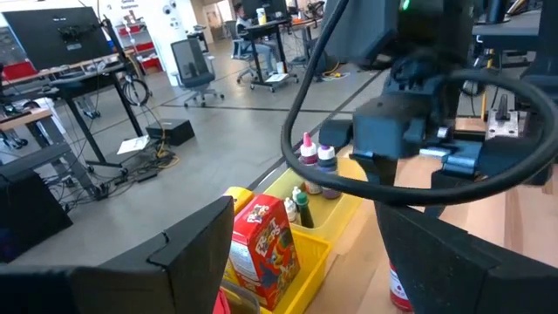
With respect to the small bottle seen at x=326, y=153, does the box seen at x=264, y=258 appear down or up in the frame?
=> Down
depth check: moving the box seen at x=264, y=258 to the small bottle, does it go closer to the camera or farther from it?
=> Farther
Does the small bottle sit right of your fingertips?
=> Yes
